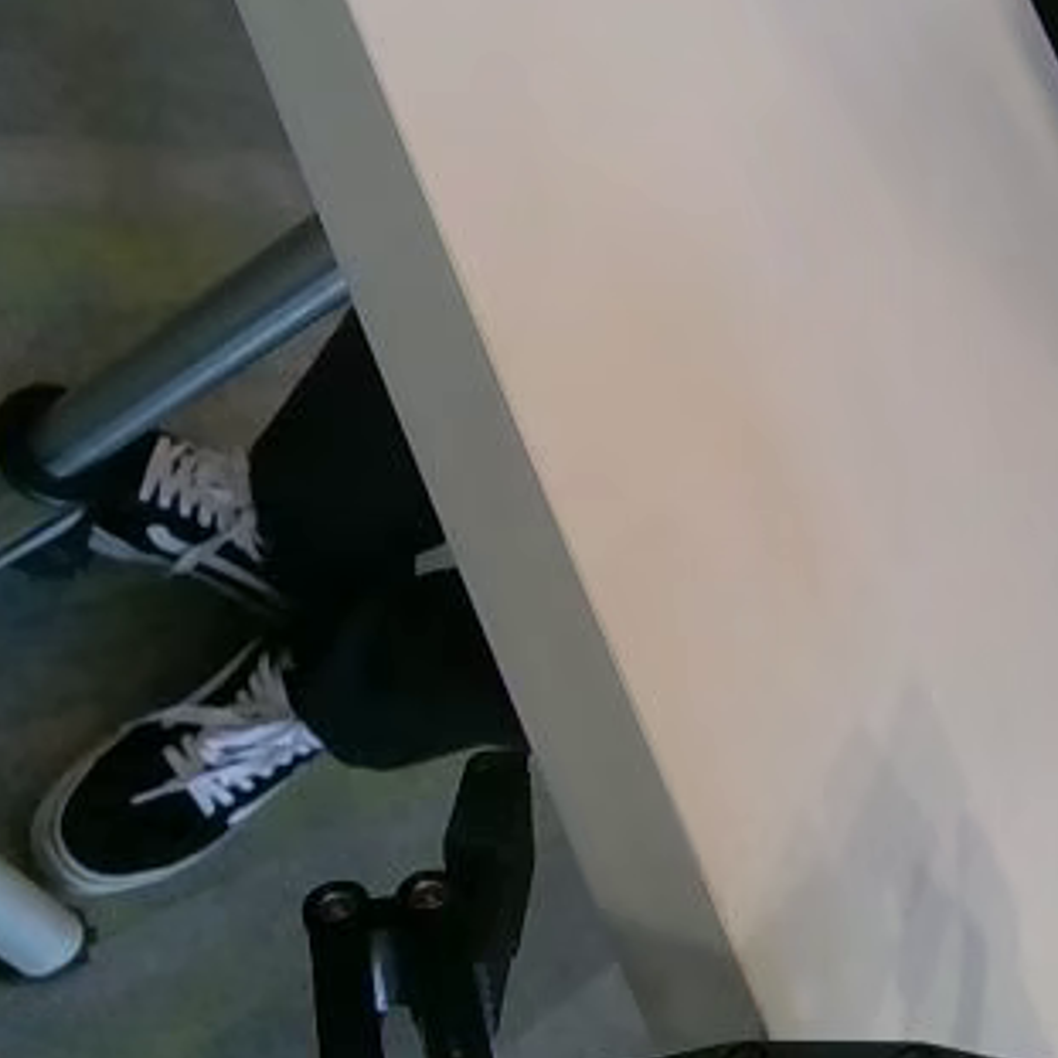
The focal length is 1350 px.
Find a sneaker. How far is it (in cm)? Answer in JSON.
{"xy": [158, 794], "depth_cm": 89.3}
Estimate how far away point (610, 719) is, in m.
0.142
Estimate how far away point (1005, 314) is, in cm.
31.4
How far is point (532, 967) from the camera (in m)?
1.166
